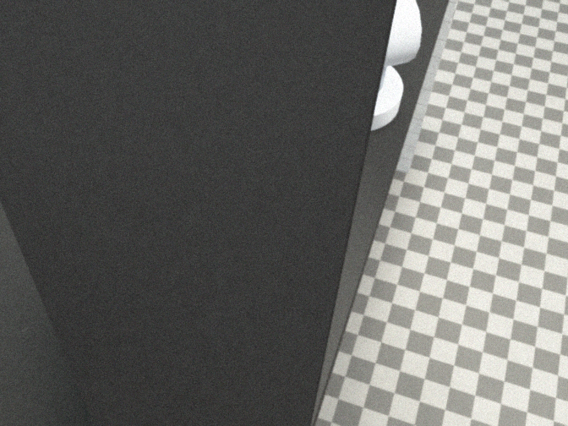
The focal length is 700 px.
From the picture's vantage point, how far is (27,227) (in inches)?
13.23

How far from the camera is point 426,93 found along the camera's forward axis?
1512 millimetres

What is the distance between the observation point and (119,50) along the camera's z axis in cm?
26.3

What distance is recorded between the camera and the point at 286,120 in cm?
30.4

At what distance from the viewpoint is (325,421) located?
4.293 ft

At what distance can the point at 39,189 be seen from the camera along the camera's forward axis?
1.038 ft

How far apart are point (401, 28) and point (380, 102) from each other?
0.107 meters

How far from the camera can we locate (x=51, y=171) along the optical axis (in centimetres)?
30.8

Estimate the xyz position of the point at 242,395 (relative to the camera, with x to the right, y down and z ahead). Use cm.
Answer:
(-3.1, 13.5, 51.9)

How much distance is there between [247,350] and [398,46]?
50.4 cm

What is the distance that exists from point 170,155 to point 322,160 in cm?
7.0

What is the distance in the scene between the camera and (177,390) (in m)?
0.497

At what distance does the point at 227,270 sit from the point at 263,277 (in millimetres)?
23

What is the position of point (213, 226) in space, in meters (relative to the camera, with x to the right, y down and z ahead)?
(-0.036, 0.007, 0.355)

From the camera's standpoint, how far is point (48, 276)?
0.370 meters

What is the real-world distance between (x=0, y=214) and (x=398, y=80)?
529 mm

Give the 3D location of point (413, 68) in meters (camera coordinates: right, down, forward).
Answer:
(0.183, -0.204, 1.007)
